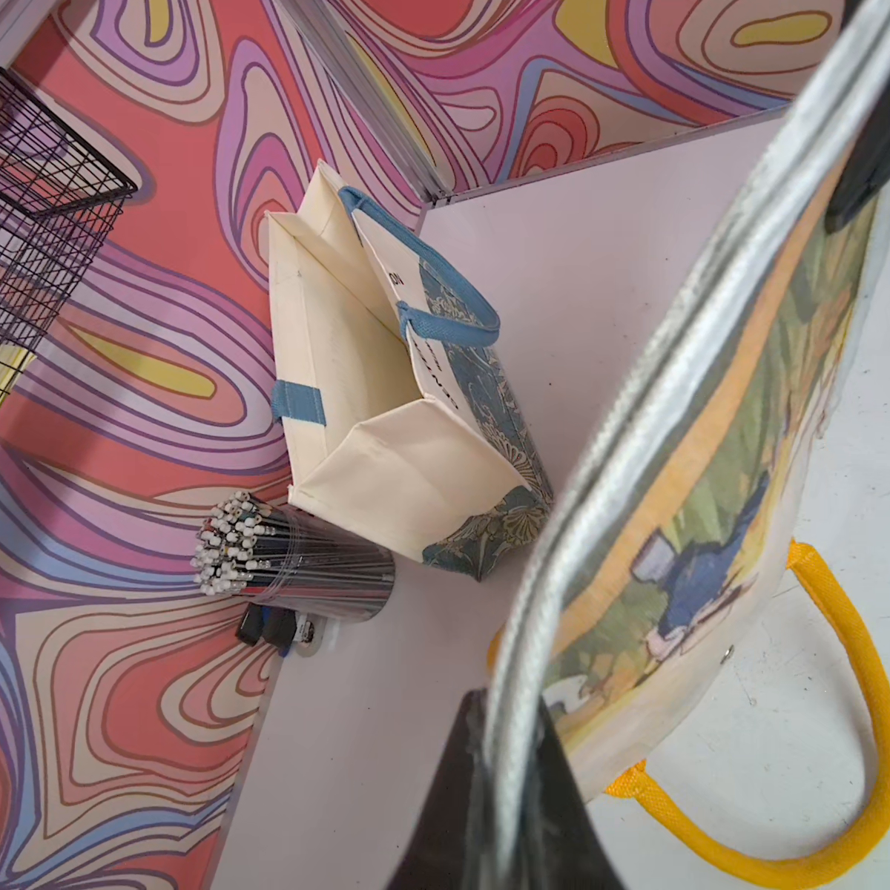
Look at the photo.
Q: The canvas bag at (414, 461), relative to the gripper: left side or right side?
A: I'm going with left.
Q: tcp to the canvas bag at (414, 461) along the approach axis, how far
A: 0.247 m.
